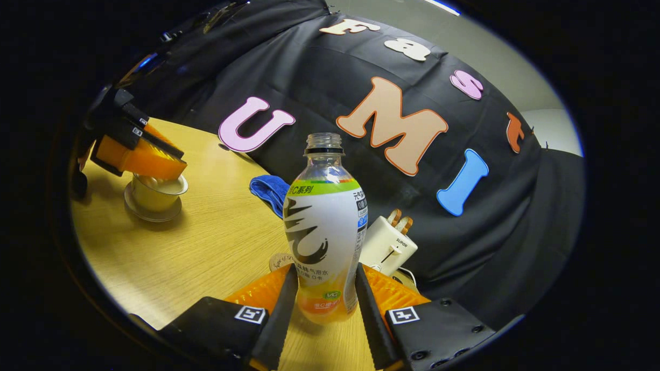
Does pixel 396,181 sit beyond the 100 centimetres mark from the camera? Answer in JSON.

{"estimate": false}

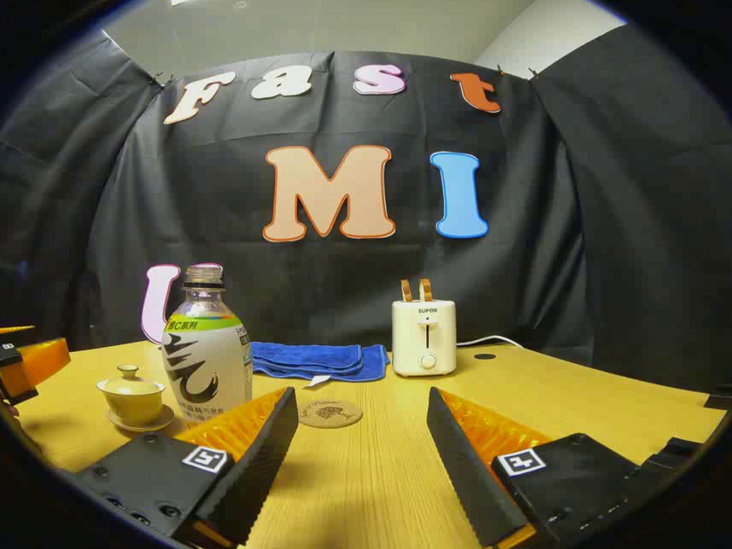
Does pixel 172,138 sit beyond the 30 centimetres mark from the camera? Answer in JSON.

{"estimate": true}

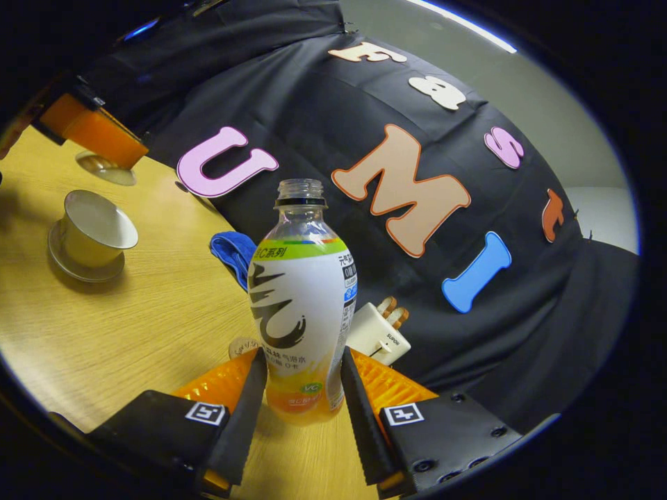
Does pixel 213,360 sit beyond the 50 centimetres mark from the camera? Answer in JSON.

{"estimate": false}

